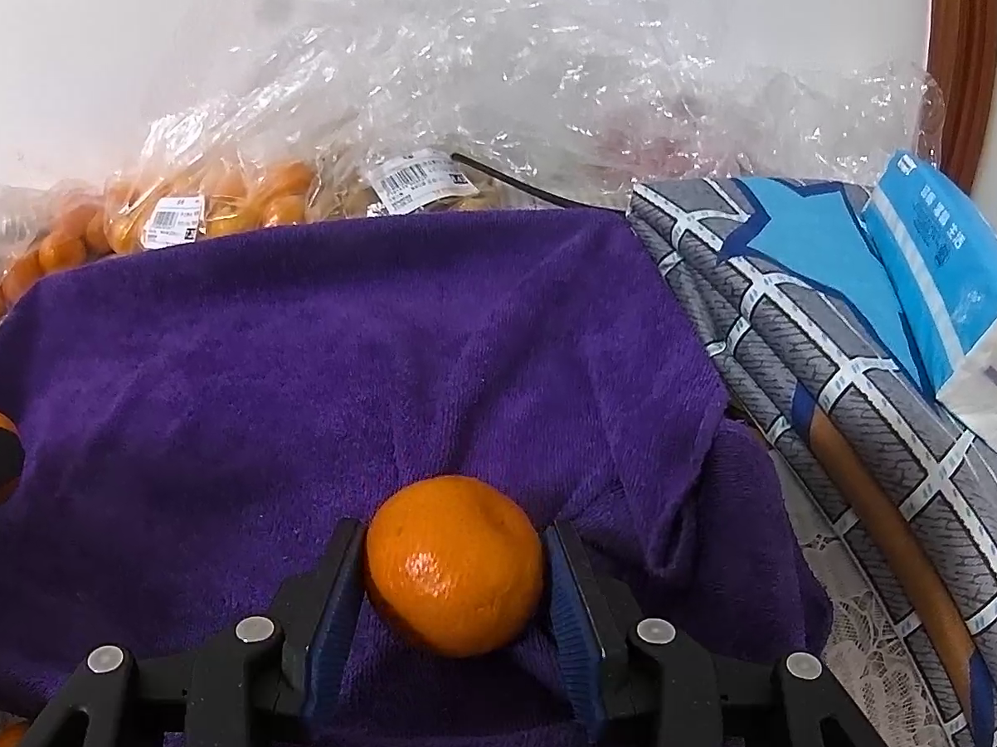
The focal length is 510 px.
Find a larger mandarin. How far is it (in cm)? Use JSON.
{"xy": [452, 574], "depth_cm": 9.3}
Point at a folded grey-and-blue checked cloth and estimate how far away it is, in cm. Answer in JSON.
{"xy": [886, 437], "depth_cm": 10.6}
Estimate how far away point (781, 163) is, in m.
0.271
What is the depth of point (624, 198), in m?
0.236
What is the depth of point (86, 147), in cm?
31.7
